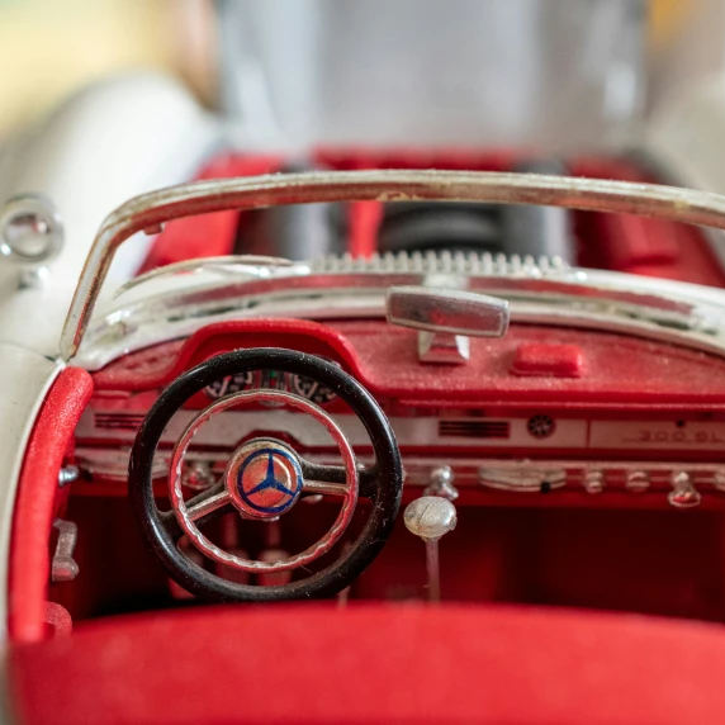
Could you tell me the width of the black steering wheel rim? In inches, please.
=> 1 inch
Tell me how wide the steering wheel is.
A. 4 inches
B. 2 inches
C. 9 inches
D. 1 inch
=> D
How far into the scene is the gear shift lever at pixel (431, 532), counting from the camera?
A. 5 inches
B. 16 inches
C. 9 inches
=> A
